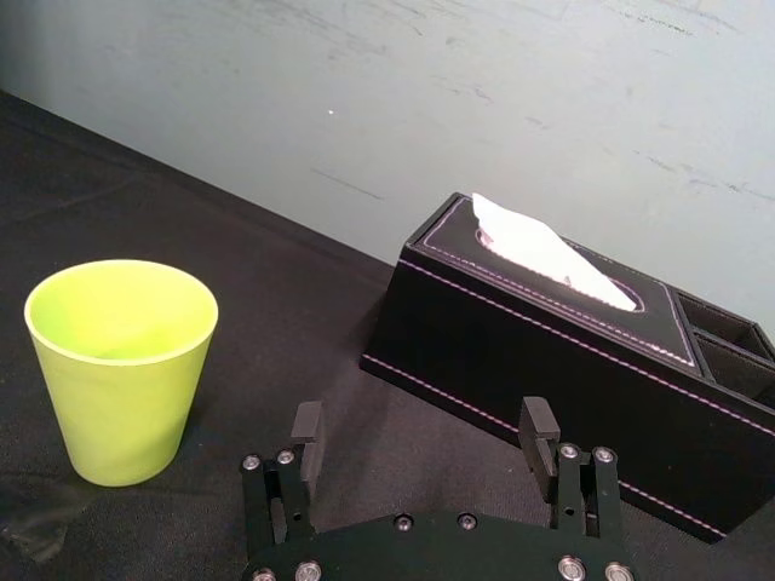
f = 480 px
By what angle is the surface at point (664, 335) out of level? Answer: Approx. 1°.
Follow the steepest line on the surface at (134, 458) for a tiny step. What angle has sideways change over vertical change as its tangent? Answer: Approx. 8°.
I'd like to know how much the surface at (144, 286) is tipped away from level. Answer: Approx. 78°.
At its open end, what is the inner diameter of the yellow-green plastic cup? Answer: Approx. 5.9 centimeters.
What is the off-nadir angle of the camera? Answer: Approx. 59°.
